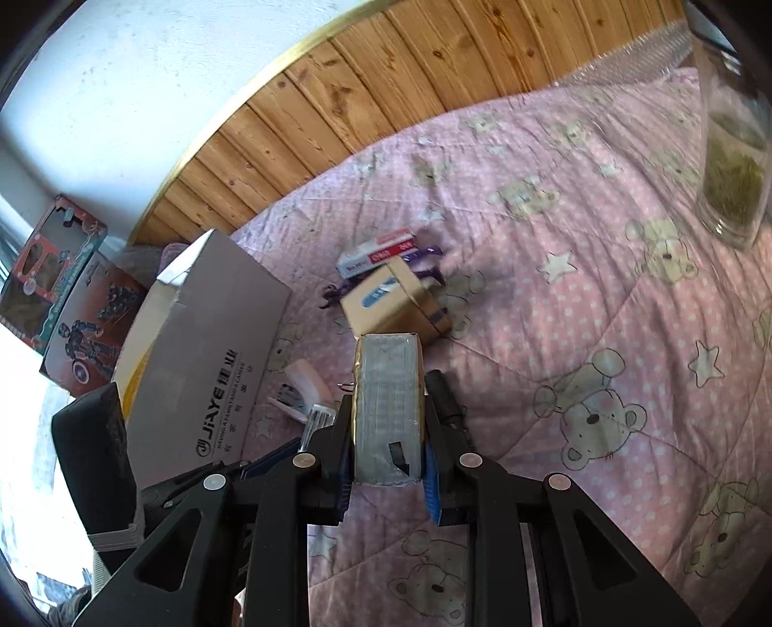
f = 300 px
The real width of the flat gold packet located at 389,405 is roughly 2.3 cm.
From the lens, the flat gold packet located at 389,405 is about 9.5 cm away.
